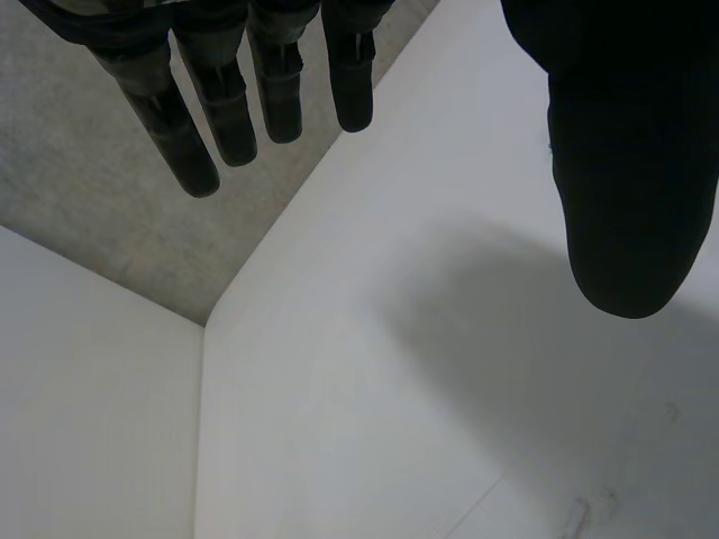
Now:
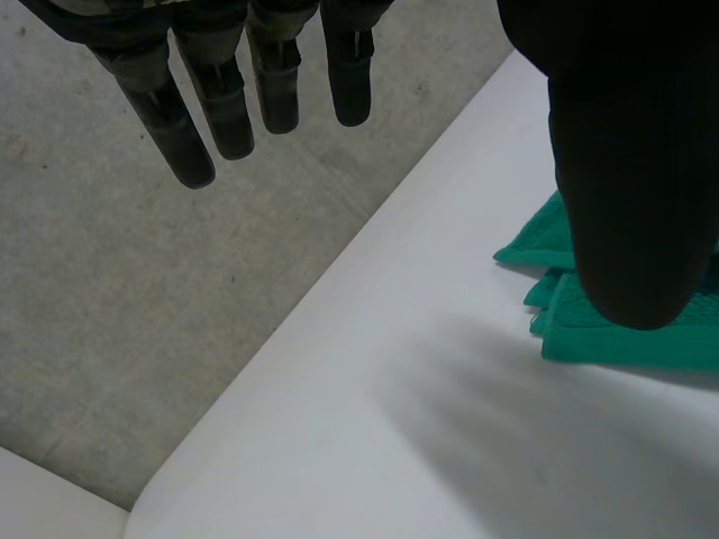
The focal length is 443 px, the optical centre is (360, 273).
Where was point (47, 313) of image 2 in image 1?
[95, 130]
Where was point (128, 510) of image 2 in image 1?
[202, 325]
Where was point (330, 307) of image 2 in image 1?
[395, 104]
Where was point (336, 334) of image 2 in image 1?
[409, 122]
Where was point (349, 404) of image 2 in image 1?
[442, 169]
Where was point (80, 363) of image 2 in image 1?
[137, 183]
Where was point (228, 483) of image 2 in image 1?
[307, 274]
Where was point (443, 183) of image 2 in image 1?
out of view
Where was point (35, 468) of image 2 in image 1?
[114, 285]
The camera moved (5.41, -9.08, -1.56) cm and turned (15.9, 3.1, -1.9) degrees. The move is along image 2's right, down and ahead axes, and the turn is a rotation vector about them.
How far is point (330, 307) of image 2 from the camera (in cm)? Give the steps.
In image 1: (395, 104)
Lens distortion: small
Without the rotation = (395, 104) rotated by (-15.9, -3.1, 1.9) degrees = (373, 235)
Parallax in y = 235 - 307 = -72 px
Pixels from centre = 235 - 273 = -38 px
Depth = (focal length * move down - pixels from centre * move ahead) / parallax = (443 * (-9.08) - (-38) * (-1.56)) / (-72) = (-4022.44 - 59.28) / (-72) = -4081.72 / (-72) = 56.7 cm
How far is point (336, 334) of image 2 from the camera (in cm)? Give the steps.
In image 1: (409, 122)
Lens distortion: small
Without the rotation = (409, 122) rotated by (-15.9, -3.1, 1.9) degrees = (386, 252)
Parallax in y = 252 - 334 = -82 px
Pixels from centre = 252 - 273 = -21 px
Depth = (focal length * move down - pixels from centre * move ahead) / parallax = (443 * (-9.08) - (-21) * (-1.56)) / (-82) = (-4022.44 - 32.76) / (-82) = -4055.2 / (-82) = 49.5 cm
